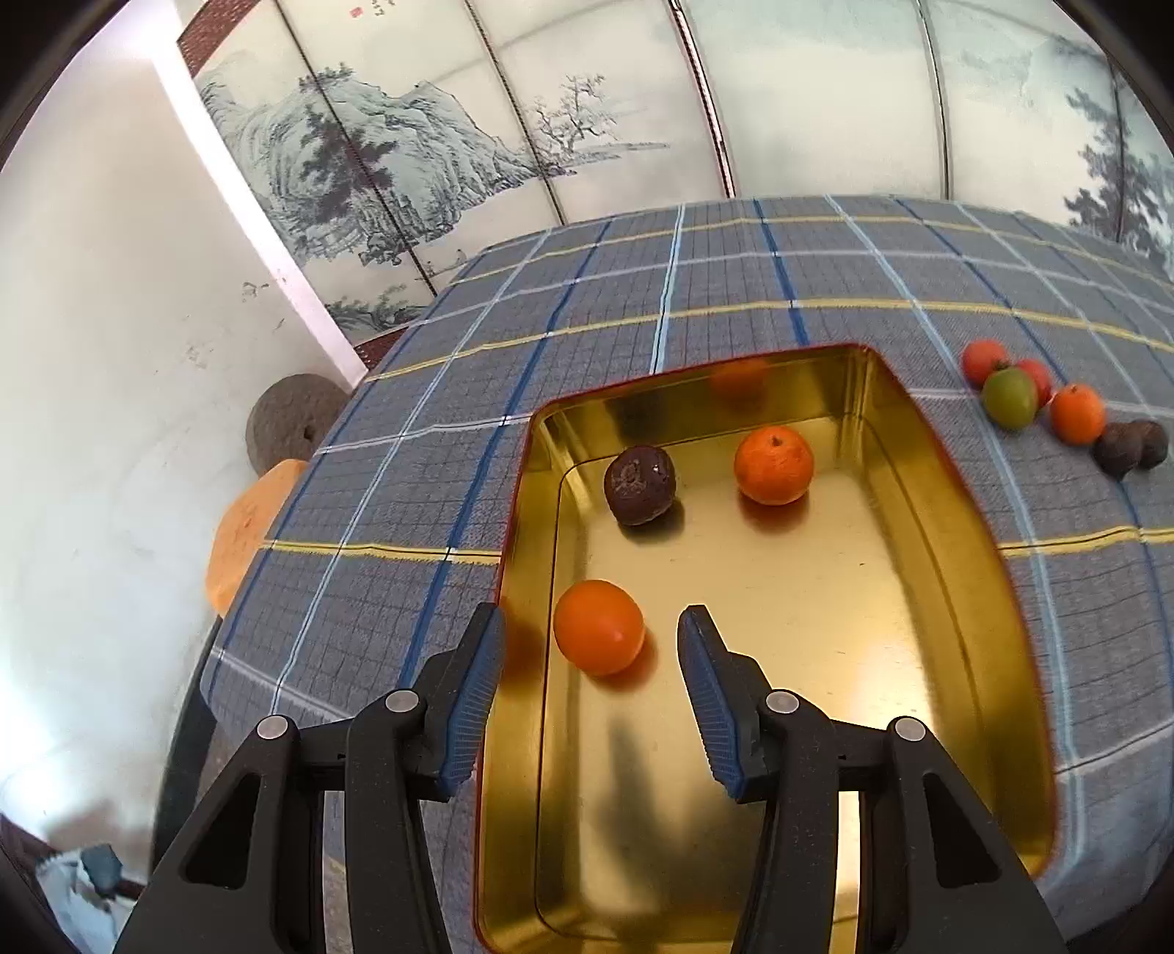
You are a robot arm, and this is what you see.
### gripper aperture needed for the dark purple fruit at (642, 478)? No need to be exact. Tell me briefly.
I'd estimate 3cm.

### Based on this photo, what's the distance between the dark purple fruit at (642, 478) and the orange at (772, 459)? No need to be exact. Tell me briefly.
Roughly 6cm in a straight line.

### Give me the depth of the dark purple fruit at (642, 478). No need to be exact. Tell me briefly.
Around 21cm.

